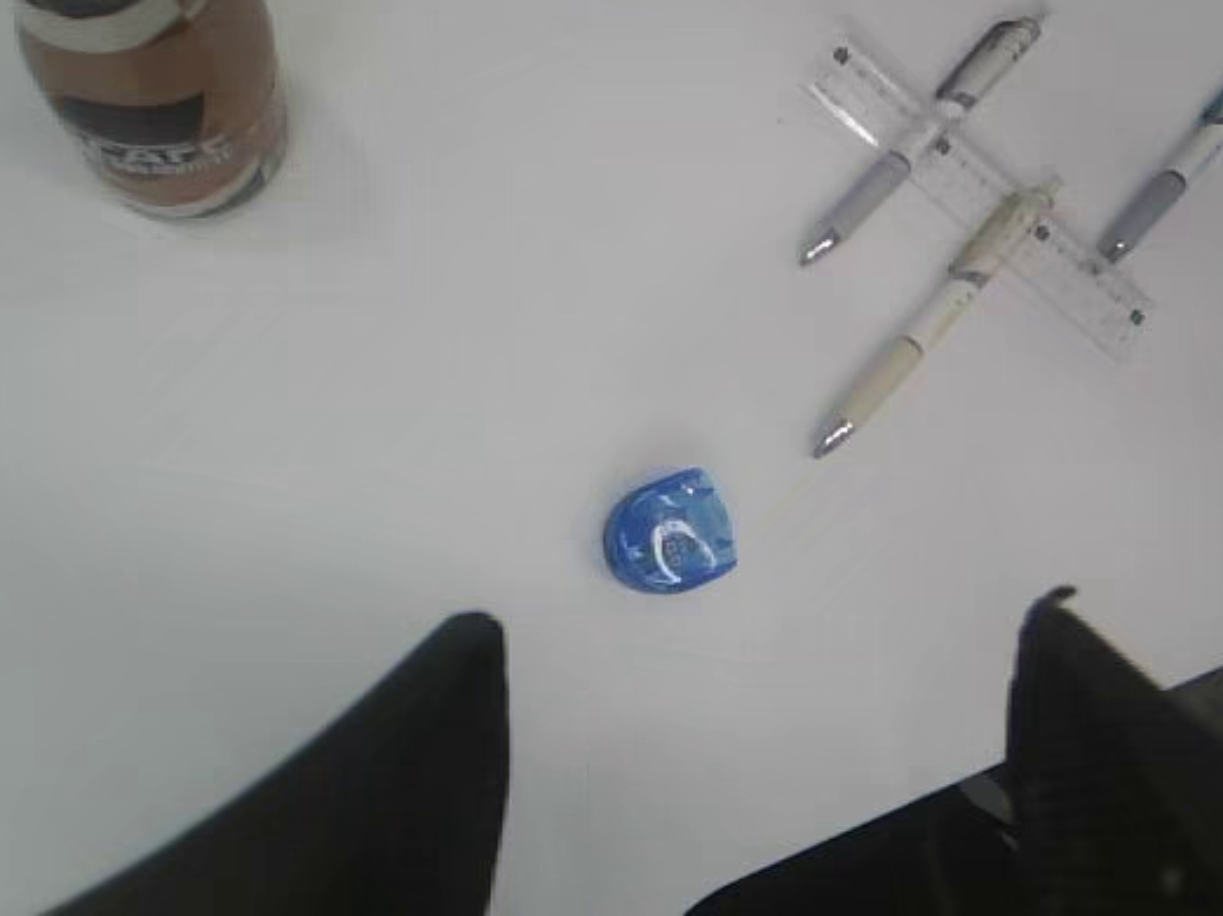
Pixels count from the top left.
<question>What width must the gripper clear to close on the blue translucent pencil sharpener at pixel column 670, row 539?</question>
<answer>About 4.0 cm.</answer>
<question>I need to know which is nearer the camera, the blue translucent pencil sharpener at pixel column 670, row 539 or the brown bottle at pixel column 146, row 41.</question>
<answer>The brown bottle.</answer>
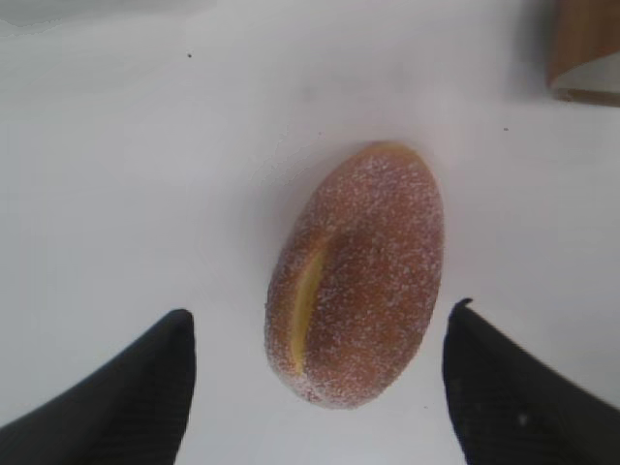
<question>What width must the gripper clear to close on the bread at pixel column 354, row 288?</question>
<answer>About 5.6 cm.</answer>
